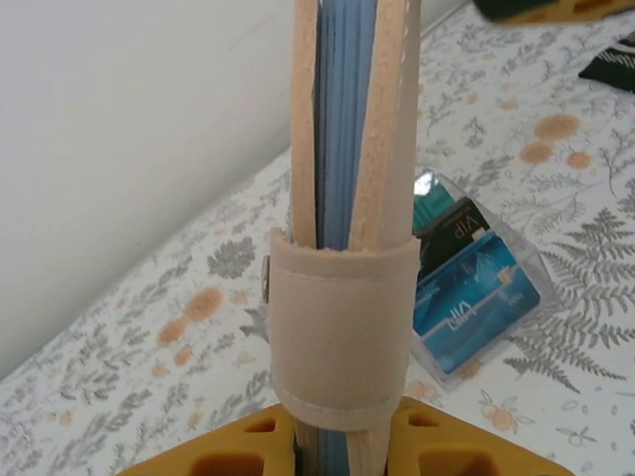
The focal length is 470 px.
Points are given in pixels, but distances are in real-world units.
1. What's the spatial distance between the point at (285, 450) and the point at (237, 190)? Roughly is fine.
21 in
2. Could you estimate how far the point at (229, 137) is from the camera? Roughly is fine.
25 in
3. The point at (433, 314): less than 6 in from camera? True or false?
false
